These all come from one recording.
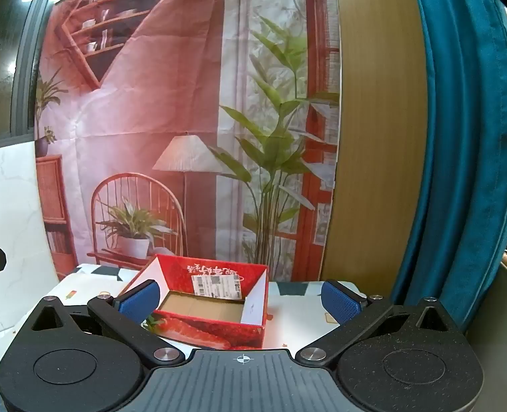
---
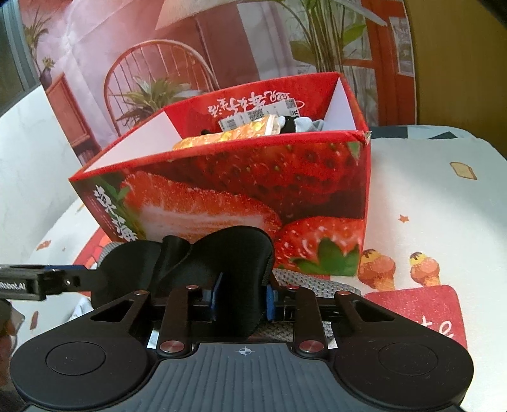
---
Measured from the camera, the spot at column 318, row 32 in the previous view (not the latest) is 68.3 cm away.
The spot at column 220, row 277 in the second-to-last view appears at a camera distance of 64.3 cm.
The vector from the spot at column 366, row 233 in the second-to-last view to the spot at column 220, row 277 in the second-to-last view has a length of 53.0 cm.
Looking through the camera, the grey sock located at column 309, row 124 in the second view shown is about 29.0 cm away.
